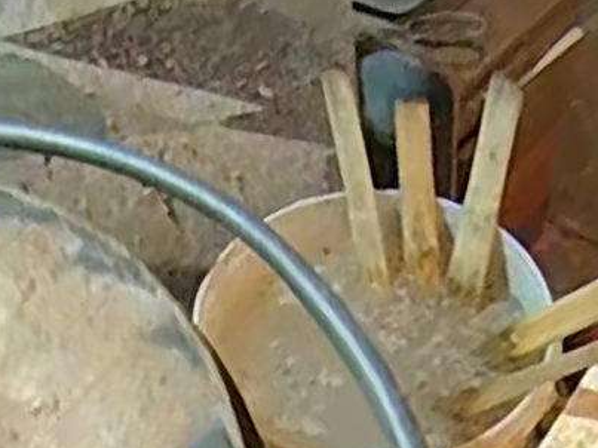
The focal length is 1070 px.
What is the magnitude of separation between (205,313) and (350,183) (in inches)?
6.60

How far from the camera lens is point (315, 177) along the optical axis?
1.089 meters

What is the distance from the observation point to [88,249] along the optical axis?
0.668 metres

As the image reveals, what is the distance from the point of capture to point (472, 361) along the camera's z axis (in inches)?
34.14

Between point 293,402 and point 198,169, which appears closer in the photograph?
point 293,402

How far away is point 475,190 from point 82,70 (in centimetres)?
38.8

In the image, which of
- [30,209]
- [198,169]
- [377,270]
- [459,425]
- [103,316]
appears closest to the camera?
[103,316]

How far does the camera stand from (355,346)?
2.030ft

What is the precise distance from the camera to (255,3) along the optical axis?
0.976 m

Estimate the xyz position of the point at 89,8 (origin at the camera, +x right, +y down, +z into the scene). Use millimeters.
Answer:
(-191, -197, 979)

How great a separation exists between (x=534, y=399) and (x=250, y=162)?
0.415 metres

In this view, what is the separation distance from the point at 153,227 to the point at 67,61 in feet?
0.657

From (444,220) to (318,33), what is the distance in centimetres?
21.8

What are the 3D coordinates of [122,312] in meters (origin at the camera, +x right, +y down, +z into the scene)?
(-0.101, 0.050, 0.622)

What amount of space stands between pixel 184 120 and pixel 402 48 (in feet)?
1.155

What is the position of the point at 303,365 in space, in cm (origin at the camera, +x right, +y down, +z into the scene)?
(0.4, 11.5, 87.6)

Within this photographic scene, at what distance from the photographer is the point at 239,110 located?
3.445ft

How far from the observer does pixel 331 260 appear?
0.961 meters

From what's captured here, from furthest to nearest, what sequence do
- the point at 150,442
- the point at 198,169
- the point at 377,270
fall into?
the point at 198,169
the point at 377,270
the point at 150,442

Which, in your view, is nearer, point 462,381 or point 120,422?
point 120,422

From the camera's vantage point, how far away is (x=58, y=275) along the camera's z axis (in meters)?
0.648

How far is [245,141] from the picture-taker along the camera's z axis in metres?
1.072

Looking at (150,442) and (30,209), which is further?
(30,209)
